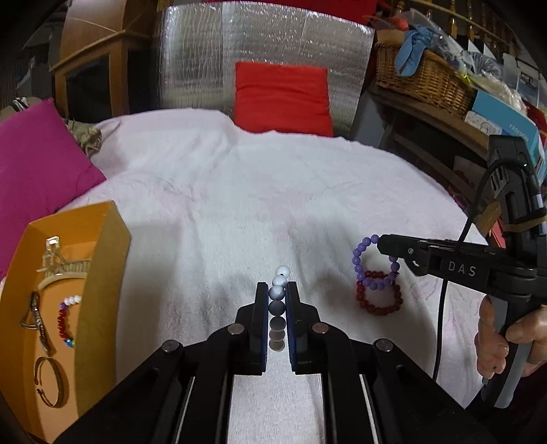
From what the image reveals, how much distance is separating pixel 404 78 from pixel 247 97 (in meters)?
0.61

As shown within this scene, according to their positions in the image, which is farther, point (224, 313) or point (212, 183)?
point (212, 183)

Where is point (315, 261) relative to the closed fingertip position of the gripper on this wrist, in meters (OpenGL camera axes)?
(0.050, 0.003, -0.115)

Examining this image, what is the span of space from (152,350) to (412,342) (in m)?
0.27

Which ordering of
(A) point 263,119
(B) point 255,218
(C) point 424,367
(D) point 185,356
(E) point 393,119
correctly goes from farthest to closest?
(E) point 393,119 → (A) point 263,119 → (B) point 255,218 → (C) point 424,367 → (D) point 185,356

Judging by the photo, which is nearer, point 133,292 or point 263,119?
point 133,292

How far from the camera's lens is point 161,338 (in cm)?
15.7

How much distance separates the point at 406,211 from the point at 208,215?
36.5 cm

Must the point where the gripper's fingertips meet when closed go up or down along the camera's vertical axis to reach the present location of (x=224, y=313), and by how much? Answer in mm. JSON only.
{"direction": "down", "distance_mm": 42}

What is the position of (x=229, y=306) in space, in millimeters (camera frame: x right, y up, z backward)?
(-44, -71, -195)

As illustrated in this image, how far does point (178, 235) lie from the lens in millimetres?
253

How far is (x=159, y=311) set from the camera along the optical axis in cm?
17.6

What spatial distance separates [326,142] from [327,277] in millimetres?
510

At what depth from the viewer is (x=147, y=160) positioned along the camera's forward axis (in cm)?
43.6

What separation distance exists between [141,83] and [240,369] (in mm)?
1072

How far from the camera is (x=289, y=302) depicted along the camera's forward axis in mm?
100

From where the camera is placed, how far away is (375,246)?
0.27 metres

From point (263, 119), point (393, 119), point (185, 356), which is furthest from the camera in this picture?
point (393, 119)

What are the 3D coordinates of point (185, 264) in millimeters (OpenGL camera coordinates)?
(-100, -34, -223)

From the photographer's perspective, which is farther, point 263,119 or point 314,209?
point 263,119

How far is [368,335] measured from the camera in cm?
18.0

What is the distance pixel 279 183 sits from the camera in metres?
0.36

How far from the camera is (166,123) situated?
46.8cm

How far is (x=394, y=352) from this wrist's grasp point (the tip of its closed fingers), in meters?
0.08

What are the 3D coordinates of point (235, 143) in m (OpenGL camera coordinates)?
(-0.101, 0.240, -0.513)

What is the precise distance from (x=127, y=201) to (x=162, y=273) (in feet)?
0.59

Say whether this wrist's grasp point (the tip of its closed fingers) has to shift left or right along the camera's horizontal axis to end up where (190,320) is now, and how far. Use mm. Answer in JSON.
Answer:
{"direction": "left", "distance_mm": 78}
